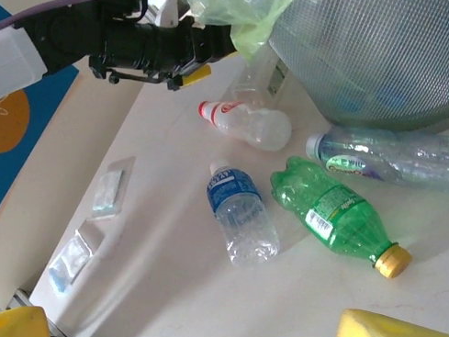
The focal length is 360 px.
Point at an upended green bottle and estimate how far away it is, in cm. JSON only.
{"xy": [341, 219], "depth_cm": 34.8}
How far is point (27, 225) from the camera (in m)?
0.785
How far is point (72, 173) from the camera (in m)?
0.840
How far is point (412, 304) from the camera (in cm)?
32.5
